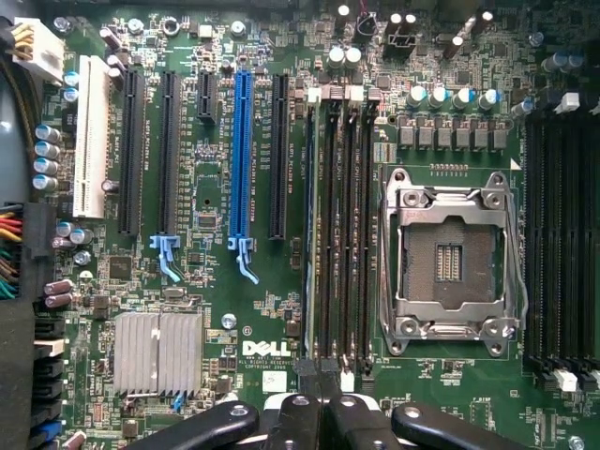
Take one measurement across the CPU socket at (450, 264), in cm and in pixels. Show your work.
Real size ≈ 8.5 cm
Endpoints: (449, 340), (452, 187)
Apparent size = √((452 − 449)² + (340 − 187)²) = 153 px
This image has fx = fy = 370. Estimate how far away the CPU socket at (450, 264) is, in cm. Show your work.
Depth = focal length × real size ÷ apparent size = 370 × 8.5 ÷ 153 = 20.6 cm
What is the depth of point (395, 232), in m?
0.205
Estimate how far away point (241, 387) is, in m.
0.204
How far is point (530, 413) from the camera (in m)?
0.205
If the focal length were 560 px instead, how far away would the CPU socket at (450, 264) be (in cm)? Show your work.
Depth = focal length × real size ÷ apparent size = 560 × 8.5 ÷ 153 = 31.1 cm
